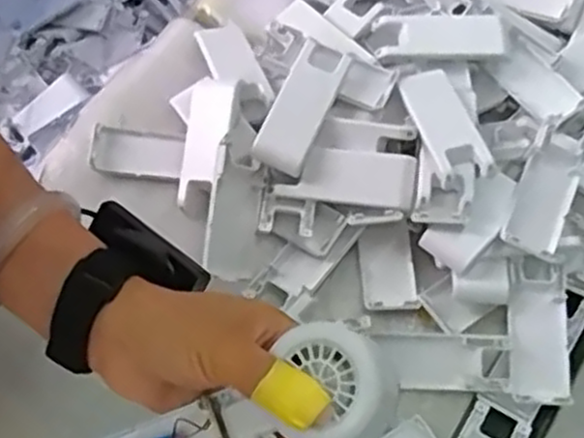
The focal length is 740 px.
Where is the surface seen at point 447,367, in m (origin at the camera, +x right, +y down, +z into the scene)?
(0.107, 0.104, 0.521)

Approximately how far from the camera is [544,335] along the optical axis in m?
0.53

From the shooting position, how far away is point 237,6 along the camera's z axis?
0.63m

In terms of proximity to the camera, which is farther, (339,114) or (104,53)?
(104,53)

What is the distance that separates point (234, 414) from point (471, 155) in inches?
10.37

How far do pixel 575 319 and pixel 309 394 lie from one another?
288 mm

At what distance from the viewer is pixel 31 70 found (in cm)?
79.7

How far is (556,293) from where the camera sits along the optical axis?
534mm

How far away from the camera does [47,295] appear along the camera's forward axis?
372 mm

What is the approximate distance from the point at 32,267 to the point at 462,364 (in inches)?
11.88

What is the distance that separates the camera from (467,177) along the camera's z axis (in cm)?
52.8

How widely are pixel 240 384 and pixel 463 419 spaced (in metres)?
0.24

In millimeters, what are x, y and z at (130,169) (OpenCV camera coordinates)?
(-125, -38, 562)

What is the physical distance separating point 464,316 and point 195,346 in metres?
0.26

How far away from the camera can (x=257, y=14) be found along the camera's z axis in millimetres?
621

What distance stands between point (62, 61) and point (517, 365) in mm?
578

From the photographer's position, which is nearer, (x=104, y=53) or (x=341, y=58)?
(x=341, y=58)

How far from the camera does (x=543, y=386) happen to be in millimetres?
511

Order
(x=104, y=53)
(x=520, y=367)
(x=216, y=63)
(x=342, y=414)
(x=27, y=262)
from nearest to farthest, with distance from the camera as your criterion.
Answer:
(x=342, y=414), (x=27, y=262), (x=520, y=367), (x=216, y=63), (x=104, y=53)

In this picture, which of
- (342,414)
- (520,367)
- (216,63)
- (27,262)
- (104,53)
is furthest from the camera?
(104,53)

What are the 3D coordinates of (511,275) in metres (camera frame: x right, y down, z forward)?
(0.154, 0.040, 0.533)

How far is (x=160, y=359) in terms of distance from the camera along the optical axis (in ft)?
1.12
